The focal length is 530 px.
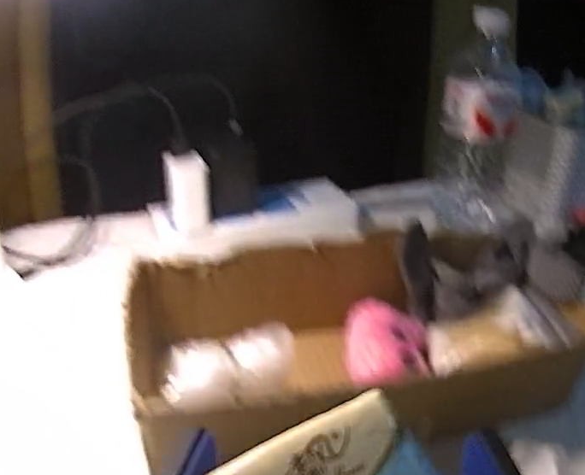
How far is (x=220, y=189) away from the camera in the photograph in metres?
0.447

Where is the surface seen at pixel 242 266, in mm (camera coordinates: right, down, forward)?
(-31, 18, 327)

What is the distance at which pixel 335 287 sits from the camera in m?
0.349

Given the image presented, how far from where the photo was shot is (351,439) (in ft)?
0.356

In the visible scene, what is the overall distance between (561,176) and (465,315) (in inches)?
11.38

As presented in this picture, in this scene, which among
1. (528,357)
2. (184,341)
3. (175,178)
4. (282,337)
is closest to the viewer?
(528,357)

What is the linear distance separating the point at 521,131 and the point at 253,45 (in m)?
0.514

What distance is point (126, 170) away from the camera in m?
0.860

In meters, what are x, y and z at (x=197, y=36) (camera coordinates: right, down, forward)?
(-0.162, -0.339, 0.826)

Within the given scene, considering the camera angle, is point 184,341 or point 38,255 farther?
point 38,255

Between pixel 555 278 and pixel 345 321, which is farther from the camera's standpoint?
pixel 345 321

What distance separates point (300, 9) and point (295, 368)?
76.6 centimetres

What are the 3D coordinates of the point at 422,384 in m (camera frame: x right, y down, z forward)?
(0.060, 0.067, 0.230)

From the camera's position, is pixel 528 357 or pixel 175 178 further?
pixel 175 178

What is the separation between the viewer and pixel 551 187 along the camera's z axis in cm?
52.2

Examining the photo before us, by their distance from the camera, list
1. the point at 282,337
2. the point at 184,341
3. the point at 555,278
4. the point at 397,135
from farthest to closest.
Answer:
the point at 397,135, the point at 184,341, the point at 555,278, the point at 282,337

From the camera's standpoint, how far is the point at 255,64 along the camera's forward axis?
35.53 inches

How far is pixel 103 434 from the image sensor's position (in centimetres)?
26.8

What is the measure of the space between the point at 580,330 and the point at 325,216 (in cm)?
26.6

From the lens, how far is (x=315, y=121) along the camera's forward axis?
1.017 meters

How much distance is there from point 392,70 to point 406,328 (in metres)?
0.852

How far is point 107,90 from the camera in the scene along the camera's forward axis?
0.785 metres

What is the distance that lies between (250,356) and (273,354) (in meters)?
0.012
